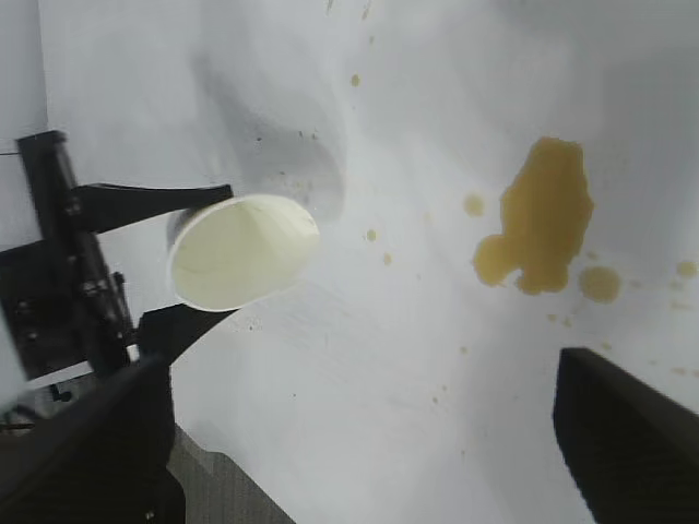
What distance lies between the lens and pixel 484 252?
29.1cm

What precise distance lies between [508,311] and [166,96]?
0.35 meters

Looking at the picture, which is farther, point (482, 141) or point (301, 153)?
point (301, 153)

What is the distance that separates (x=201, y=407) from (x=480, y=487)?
0.30 metres

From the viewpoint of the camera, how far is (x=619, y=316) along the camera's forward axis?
249 mm

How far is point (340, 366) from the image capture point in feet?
1.27

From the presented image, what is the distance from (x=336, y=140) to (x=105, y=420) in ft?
0.92

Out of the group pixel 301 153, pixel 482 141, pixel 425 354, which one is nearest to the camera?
pixel 482 141

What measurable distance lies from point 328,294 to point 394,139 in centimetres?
12.0

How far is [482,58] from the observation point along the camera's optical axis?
274 mm

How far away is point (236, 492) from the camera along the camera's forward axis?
6.308 feet

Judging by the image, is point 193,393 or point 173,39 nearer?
point 173,39

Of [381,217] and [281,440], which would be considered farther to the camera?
[281,440]

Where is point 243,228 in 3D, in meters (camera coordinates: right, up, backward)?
(-0.063, 0.012, -0.320)

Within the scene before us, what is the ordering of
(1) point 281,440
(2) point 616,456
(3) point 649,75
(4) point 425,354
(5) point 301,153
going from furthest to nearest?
(1) point 281,440 → (5) point 301,153 → (4) point 425,354 → (3) point 649,75 → (2) point 616,456

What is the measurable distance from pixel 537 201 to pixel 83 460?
0.23m

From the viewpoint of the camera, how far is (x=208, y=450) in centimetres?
53.7

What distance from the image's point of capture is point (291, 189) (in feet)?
1.29

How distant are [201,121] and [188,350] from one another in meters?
0.22

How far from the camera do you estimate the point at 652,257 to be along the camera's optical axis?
0.23m

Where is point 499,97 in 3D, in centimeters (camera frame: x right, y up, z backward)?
(7.1, 7.3, -27.1)

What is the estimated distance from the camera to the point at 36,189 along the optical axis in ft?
0.90

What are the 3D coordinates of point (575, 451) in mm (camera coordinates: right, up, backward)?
(44, -40, -112)
